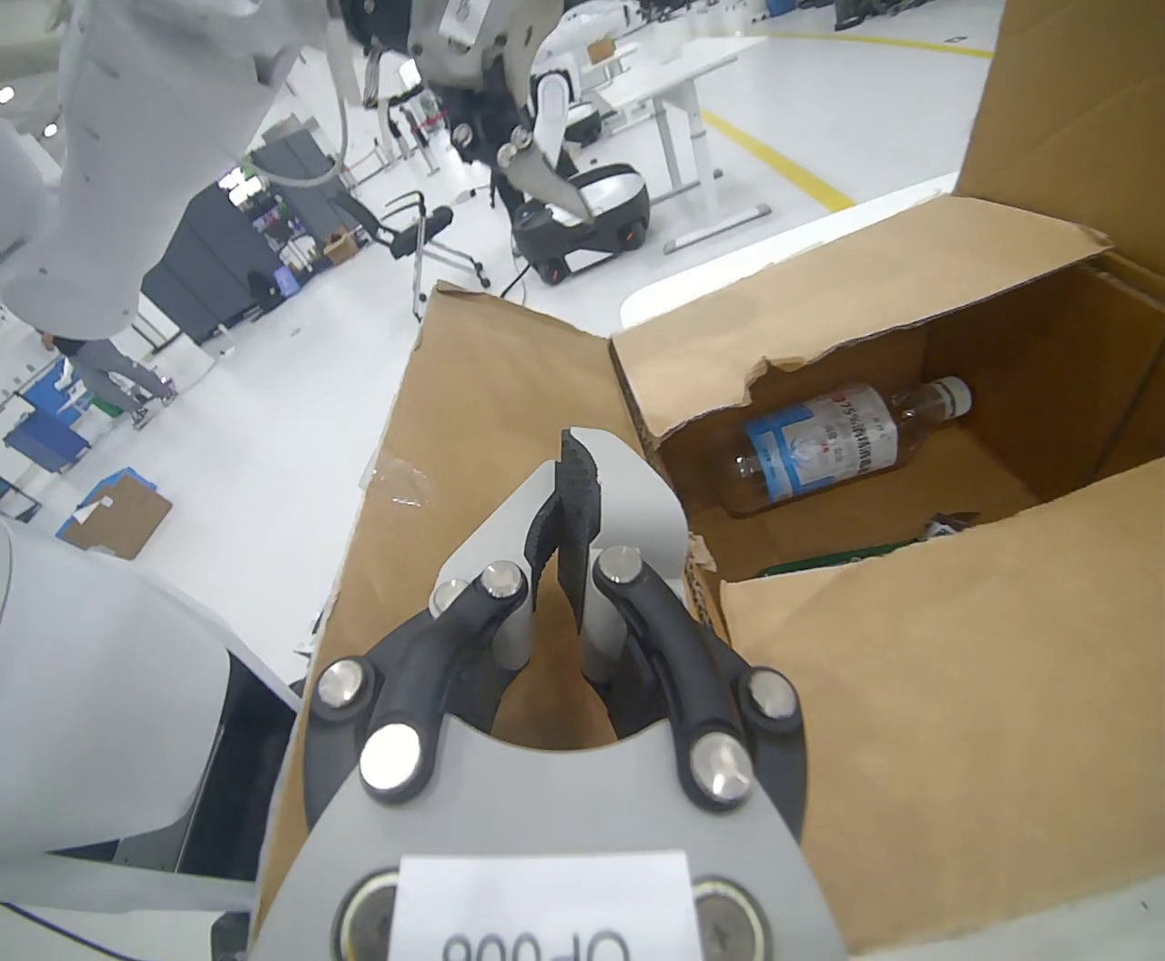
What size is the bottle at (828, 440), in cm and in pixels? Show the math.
Actual size ≈ 18.1 cm
Edges: (718, 477), (970, 393)
Apparent size = √((970 - 718)² + (477 - 393)²) = 266 px
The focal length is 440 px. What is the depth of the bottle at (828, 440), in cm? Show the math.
Depth = focal length · actual size / apparent size = 440 · 18.1 / 266 = 29.9 cm
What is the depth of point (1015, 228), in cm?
20.1
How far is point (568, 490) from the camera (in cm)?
11.4
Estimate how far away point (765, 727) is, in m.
0.063
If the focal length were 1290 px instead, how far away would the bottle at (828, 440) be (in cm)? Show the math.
Depth = focal length · actual size / apparent size = 1290 · 18.1 / 266 = 87.8 cm
